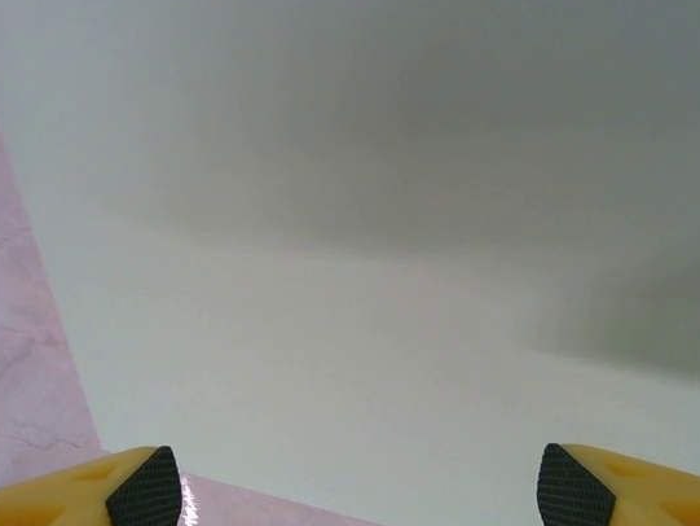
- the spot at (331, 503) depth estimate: 6in
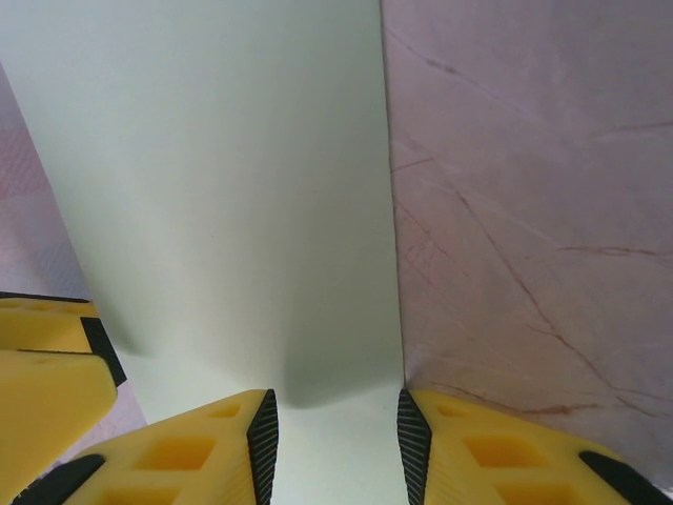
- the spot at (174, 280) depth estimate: 4in
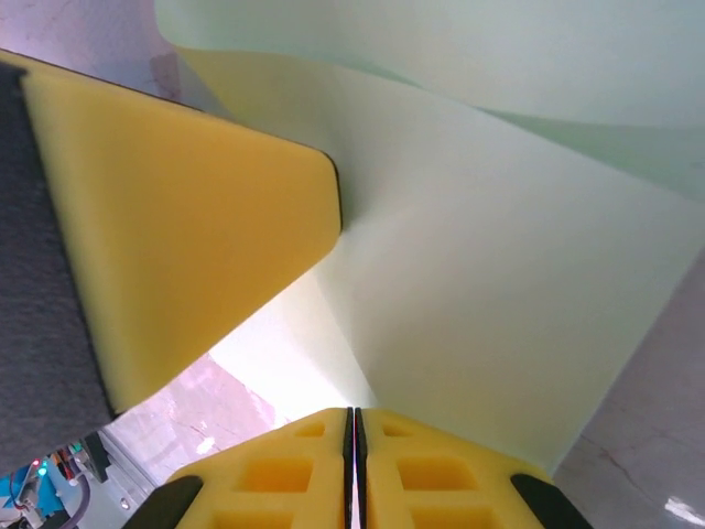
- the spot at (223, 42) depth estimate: 3in
